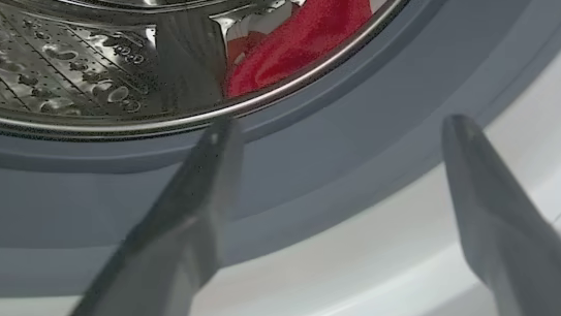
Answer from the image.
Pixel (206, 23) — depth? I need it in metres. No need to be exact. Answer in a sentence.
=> From the lens, pixel (206, 23) is about 0.52m away.
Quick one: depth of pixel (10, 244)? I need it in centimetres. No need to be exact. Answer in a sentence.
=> Pixel (10, 244) lies at roughly 21cm from the camera.
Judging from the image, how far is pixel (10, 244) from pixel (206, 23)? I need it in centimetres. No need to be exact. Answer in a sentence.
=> Between pixel (10, 244) and pixel (206, 23), the distance is 35cm.
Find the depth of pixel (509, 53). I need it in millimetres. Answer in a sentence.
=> Pixel (509, 53) has a depth from the camera of 179mm.
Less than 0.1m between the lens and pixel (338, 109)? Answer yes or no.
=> No.
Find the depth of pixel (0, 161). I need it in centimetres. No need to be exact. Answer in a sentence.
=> Pixel (0, 161) lies at roughly 24cm from the camera.
